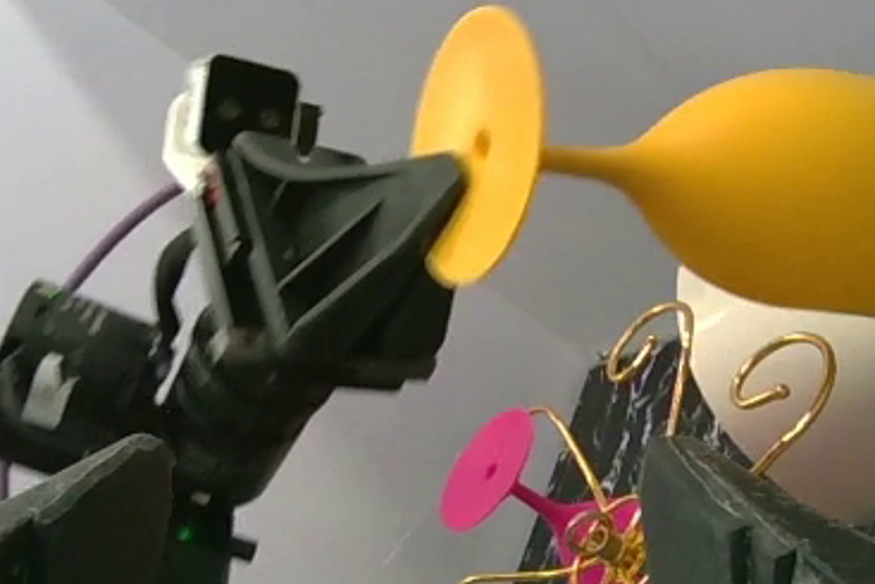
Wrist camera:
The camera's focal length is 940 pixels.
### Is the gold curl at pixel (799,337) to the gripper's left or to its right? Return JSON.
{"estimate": "right"}

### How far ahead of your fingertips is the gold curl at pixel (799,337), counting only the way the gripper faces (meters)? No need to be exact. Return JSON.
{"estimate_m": 0.25}

